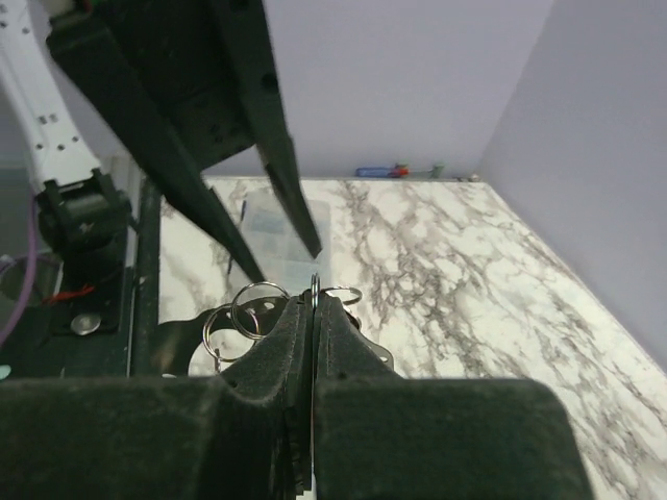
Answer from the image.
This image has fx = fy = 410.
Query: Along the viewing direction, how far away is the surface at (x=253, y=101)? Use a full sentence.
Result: Seen from the camera, the surface at (x=253, y=101) lies at a depth of 174 millimeters.
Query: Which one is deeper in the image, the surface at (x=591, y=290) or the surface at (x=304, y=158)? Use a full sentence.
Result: Given the surface at (x=304, y=158) and the surface at (x=591, y=290), the farther one from the lens is the surface at (x=304, y=158).
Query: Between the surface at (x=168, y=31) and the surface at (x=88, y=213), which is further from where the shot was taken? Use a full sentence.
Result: Seen from the camera, of the surface at (x=88, y=213) and the surface at (x=168, y=31) the further one is the surface at (x=88, y=213).
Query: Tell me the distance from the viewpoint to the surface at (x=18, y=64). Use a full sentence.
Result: The camera depth at the surface at (x=18, y=64) is 393 millimeters.
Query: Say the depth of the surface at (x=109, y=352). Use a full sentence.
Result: The surface at (x=109, y=352) lies at roughly 462 millimeters from the camera.
